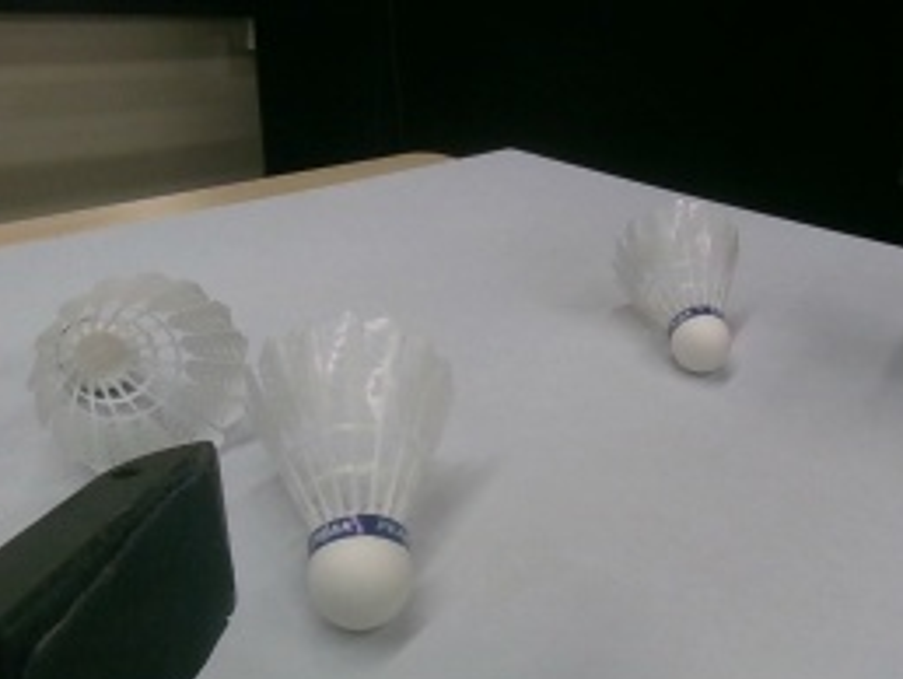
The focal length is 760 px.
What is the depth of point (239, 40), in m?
1.322
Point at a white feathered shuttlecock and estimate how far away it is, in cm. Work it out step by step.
Location: (351, 400)
Edge pixels: (310, 596), (368, 318)
Apparent size = √((368 − 310)² + (596 − 318)²) = 284 px
Physical size ≈ 7.8 cm
Distance from the camera = focal length × physical size / apparent size = 760 × 7.8 / 284 = 20.9 cm
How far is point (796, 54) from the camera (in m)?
0.763
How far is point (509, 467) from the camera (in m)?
0.259
